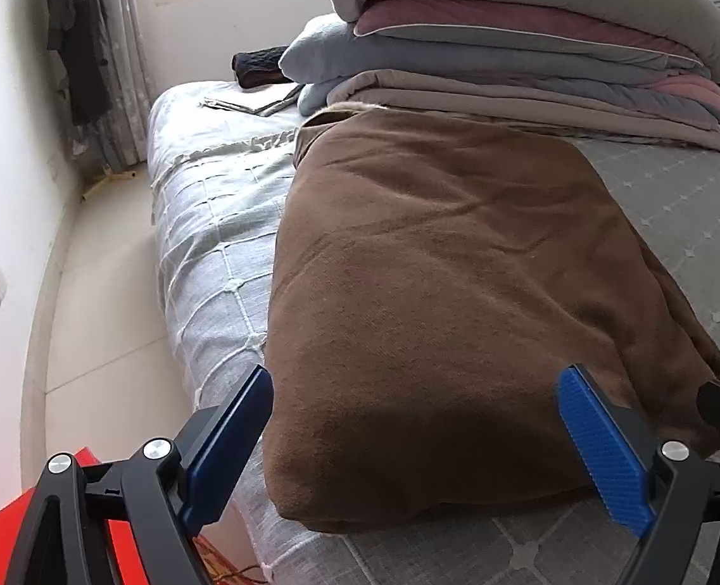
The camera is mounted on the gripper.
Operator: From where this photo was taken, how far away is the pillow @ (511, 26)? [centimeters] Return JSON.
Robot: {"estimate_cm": 52.3}
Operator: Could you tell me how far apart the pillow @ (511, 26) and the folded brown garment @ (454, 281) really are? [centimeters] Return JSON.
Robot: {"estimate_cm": 59.8}
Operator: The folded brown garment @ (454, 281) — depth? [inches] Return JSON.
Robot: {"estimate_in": 7.3}
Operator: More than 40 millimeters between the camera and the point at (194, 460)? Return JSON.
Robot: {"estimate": true}
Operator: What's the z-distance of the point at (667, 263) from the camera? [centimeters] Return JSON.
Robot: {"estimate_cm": 32.4}
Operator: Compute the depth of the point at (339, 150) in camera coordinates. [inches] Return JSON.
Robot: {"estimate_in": 11.3}
